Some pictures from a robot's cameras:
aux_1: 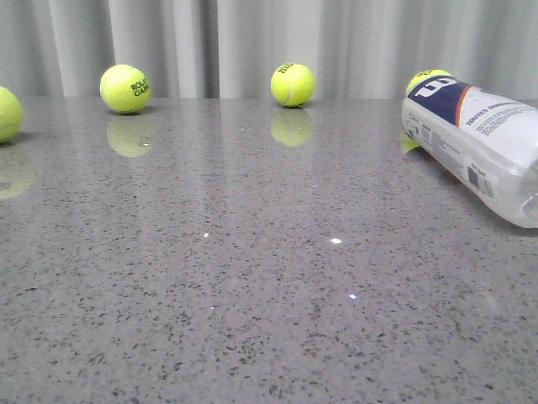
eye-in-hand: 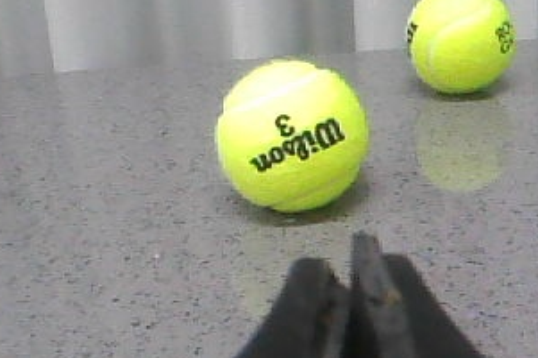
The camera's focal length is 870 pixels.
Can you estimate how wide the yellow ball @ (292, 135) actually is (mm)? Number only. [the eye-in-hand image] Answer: 67
